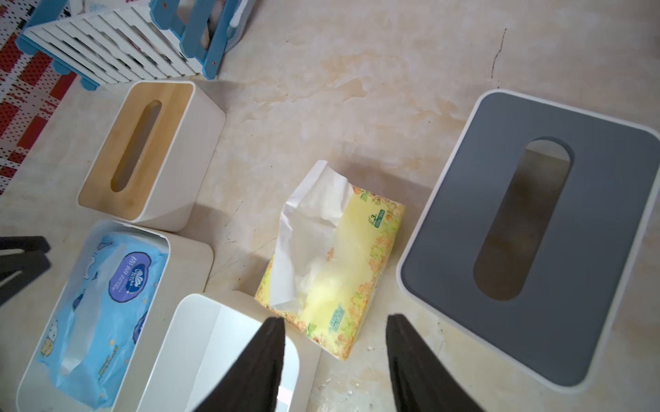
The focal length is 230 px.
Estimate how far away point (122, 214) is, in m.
0.260
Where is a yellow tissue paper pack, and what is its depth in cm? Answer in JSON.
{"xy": [332, 257], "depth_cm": 18.9}
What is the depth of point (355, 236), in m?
0.189
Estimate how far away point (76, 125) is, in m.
0.432
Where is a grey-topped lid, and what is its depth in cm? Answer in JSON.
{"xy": [464, 178], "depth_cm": 17.7}
